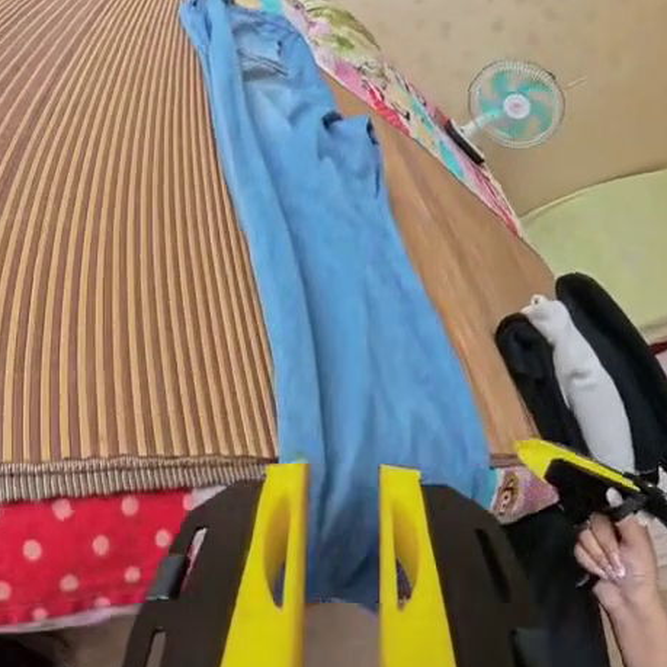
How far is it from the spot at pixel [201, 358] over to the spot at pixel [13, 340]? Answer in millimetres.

99 mm

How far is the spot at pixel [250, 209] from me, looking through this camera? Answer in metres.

0.318 m

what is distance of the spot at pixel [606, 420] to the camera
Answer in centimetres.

46.7 cm

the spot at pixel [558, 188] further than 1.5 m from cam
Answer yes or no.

yes

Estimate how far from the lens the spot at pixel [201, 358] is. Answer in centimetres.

22.3 cm

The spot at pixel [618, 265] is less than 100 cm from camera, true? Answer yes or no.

no

